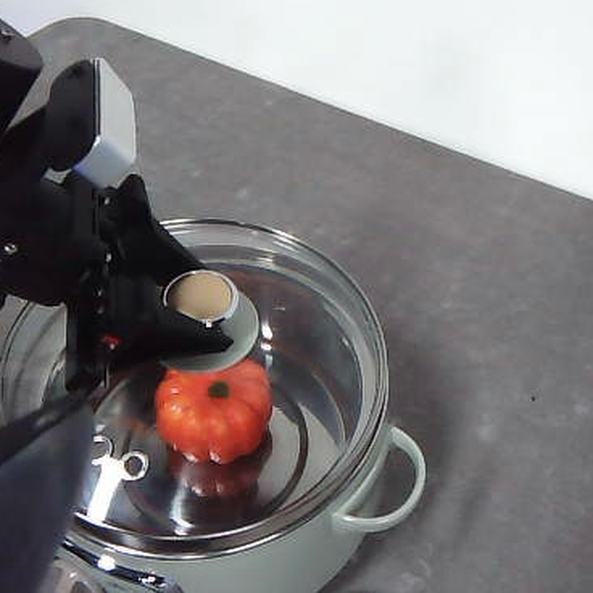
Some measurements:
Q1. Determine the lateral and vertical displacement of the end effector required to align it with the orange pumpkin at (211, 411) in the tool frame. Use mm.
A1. Shift 91 mm left and 190 mm down.

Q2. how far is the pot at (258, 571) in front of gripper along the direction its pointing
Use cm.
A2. 20.6 cm in the pointing direction.

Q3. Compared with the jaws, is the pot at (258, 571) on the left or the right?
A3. Easy: left.

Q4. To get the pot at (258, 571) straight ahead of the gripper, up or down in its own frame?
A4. Move the gripper down.

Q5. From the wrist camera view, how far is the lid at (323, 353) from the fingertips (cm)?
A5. The gap is 41.3 cm.

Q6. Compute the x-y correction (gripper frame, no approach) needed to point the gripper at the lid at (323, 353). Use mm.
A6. Go 19 mm left and 183 mm down.

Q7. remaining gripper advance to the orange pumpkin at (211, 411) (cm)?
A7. 30.1 cm more.

